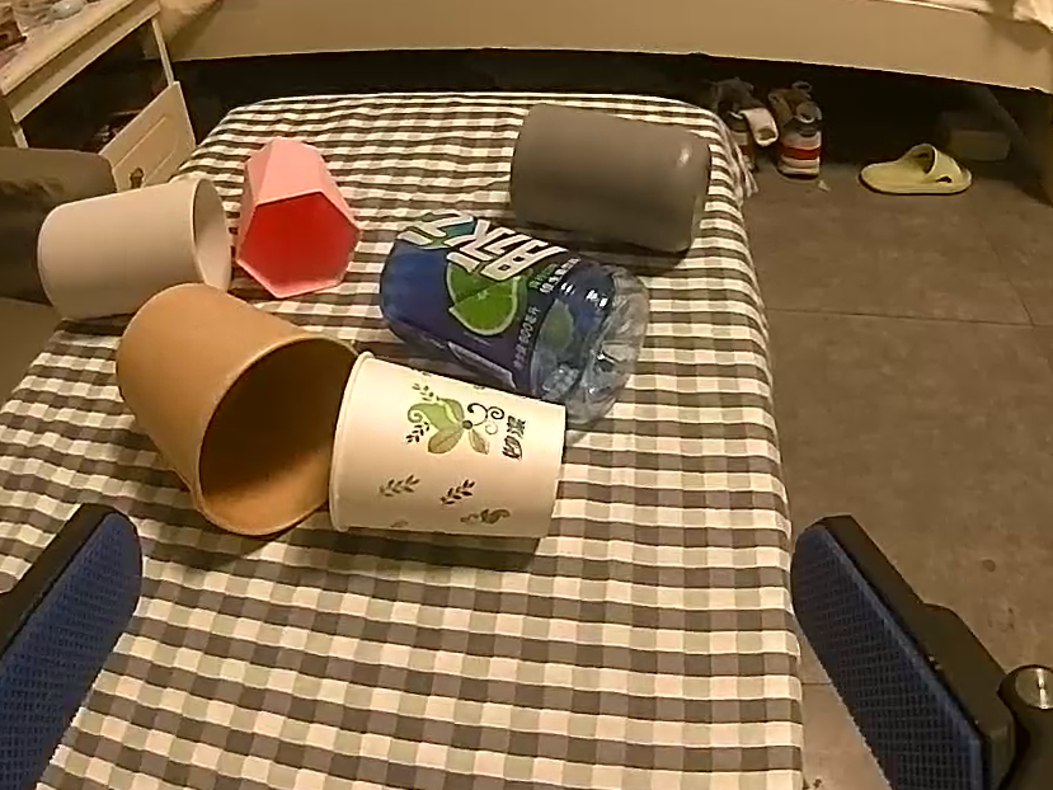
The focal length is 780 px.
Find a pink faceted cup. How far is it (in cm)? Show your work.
Position in the image: (296, 220)
Edges: (239, 219), (353, 219)
Size in the image = 353 - 239 = 114 px
True size ≈ 6.1 cm
Distance from the camera = focal length · true size / size in the image = 780 · 6.1 / 114 = 41.7 cm
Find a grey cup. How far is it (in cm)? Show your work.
Position in the image: (607, 175)
Edges: (511, 156), (704, 197)
Size in the image = √((704 - 511)² + (197 - 156)²) = 197 px
True size ≈ 10.7 cm
Distance from the camera = focal length · true size / size in the image = 780 · 10.7 / 197 = 42.4 cm
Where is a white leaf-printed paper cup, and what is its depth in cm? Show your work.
Position in the image: (452, 452)
Edges: (333, 440), (561, 466)
Size in the image = √((561 - 333)² + (466 - 440)²) = 229 px
True size ≈ 8.2 cm
Distance from the camera = focal length · true size / size in the image = 780 · 8.2 / 229 = 27.9 cm
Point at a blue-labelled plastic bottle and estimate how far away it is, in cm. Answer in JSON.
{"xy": [516, 313], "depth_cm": 32.0}
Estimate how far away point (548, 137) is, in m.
0.42
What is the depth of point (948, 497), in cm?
83.6
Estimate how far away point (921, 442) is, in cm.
90.6
